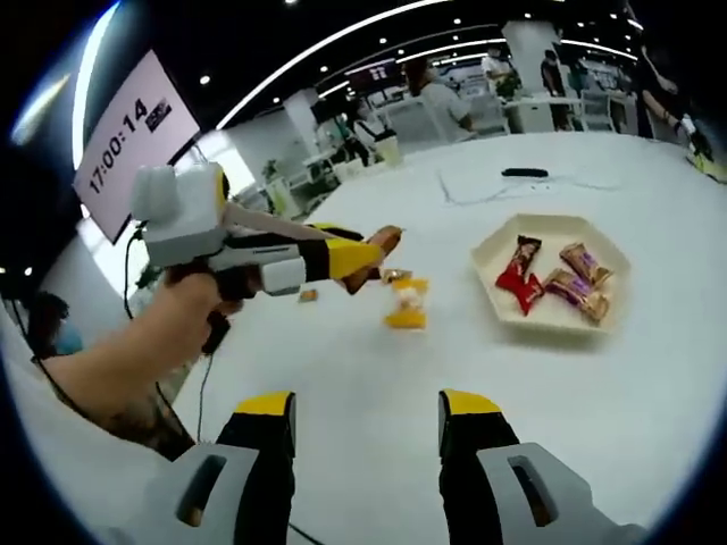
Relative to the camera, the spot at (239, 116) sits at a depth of 367.7 centimeters.
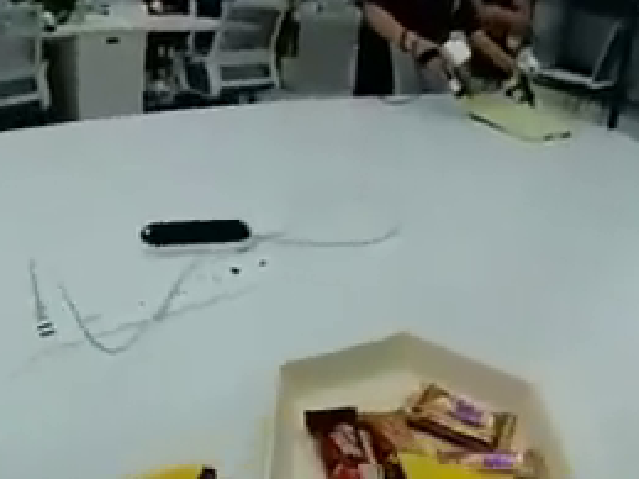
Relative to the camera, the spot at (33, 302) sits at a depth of 41.2 centimeters.
